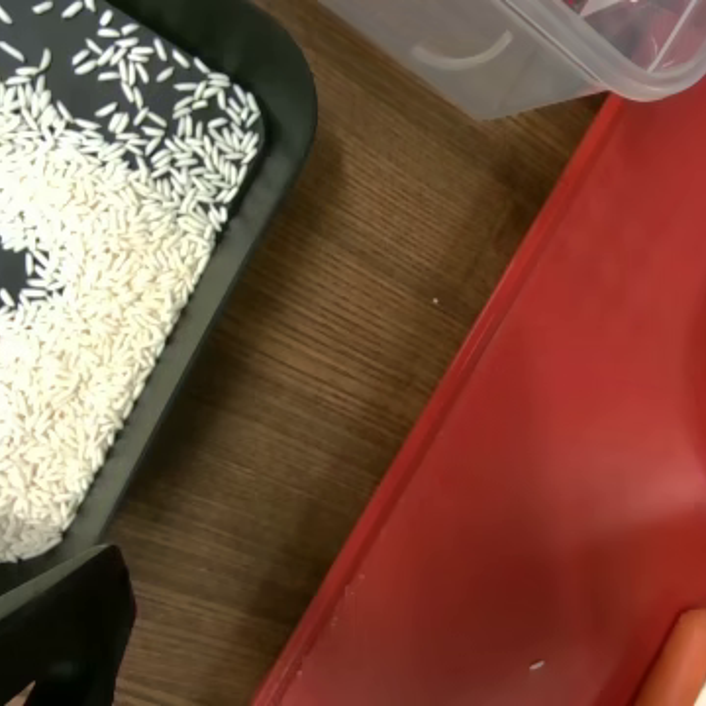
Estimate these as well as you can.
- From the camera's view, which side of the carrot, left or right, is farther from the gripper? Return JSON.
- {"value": "right"}
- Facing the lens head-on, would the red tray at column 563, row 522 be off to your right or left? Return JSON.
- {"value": "left"}
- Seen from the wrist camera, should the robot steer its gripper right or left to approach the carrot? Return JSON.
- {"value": "right"}
